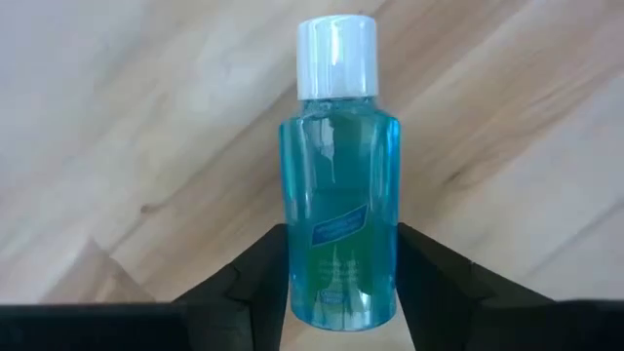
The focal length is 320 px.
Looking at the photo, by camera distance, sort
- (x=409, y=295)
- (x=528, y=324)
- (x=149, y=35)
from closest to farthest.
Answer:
1. (x=528, y=324)
2. (x=409, y=295)
3. (x=149, y=35)

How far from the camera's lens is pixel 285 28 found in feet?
0.366

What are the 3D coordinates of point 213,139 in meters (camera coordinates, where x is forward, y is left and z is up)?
(0.116, 0.037, 0.014)

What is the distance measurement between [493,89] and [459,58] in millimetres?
18

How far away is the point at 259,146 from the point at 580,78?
12.5cm

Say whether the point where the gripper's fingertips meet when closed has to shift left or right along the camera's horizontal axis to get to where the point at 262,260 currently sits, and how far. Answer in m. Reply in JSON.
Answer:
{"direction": "left", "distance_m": 0.023}

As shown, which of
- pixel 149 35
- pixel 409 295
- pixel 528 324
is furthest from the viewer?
pixel 149 35

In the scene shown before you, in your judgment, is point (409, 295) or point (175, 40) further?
point (175, 40)

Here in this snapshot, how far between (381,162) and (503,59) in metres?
0.073

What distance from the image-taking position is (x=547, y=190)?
0.413ft

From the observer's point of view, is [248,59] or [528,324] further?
[248,59]

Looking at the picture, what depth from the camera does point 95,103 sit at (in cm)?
11.2

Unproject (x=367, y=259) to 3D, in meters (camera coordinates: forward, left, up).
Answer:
(0.090, -0.015, -0.023)

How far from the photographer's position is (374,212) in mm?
88

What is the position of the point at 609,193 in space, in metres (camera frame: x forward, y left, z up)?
(0.127, -0.121, -0.006)

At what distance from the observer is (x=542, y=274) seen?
0.431 ft

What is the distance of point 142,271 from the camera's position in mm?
122

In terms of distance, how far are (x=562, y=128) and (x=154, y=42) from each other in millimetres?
156

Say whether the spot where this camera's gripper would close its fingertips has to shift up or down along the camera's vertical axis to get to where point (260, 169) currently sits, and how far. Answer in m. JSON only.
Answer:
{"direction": "up", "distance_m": 0.023}

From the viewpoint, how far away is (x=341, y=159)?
0.278ft

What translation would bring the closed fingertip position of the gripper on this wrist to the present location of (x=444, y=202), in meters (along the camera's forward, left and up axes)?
(0.015, -0.041, 0.010)

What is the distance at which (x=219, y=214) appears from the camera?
0.395 feet

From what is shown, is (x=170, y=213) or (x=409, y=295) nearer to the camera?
(x=409, y=295)

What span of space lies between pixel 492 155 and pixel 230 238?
0.351 ft

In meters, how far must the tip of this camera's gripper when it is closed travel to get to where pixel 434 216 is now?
0.041

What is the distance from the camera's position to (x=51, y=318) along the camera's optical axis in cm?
3.4

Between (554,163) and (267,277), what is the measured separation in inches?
4.79
